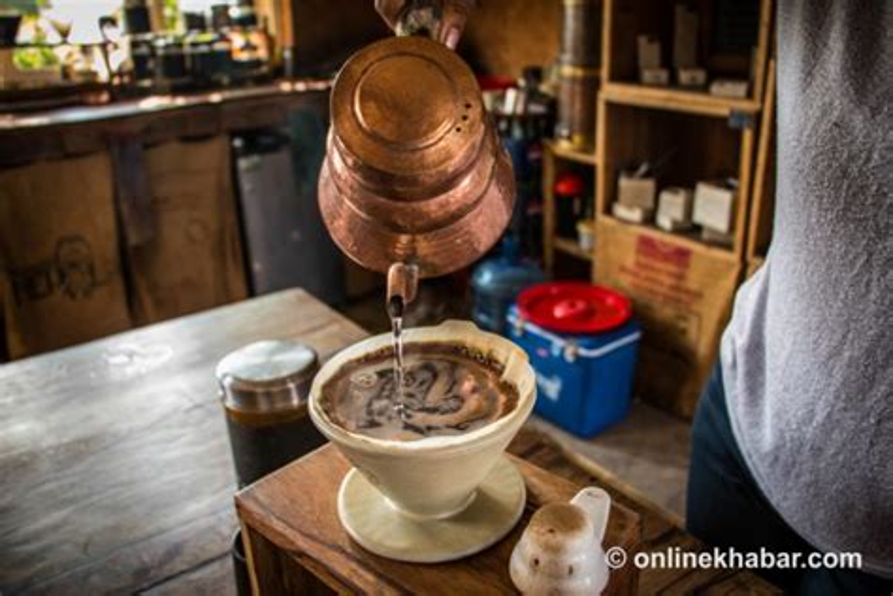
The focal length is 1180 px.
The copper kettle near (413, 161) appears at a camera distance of 93.0cm.
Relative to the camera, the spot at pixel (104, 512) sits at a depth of 112.4cm.
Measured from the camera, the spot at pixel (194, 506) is 113.0cm away.
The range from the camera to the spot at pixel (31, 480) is 116.3cm.
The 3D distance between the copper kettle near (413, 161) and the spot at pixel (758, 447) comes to 42.9cm.
